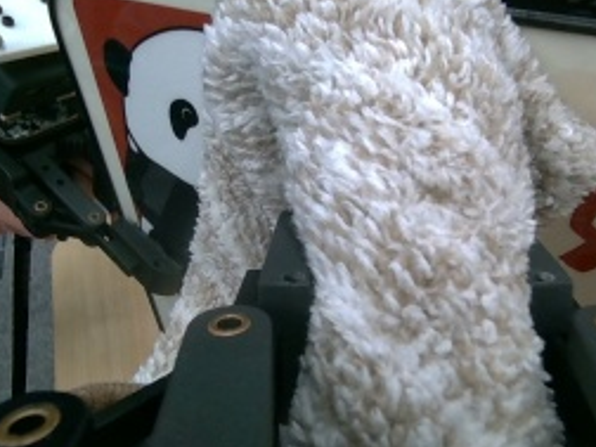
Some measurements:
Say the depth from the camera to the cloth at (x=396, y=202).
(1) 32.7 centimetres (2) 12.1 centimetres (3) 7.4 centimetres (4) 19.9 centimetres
(3) 7.4 centimetres
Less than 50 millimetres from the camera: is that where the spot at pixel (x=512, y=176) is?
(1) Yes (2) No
(2) No
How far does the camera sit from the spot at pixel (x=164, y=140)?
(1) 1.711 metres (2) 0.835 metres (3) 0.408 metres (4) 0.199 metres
(4) 0.199 metres
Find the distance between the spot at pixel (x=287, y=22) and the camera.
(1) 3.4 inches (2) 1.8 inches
(1) 3.4 inches
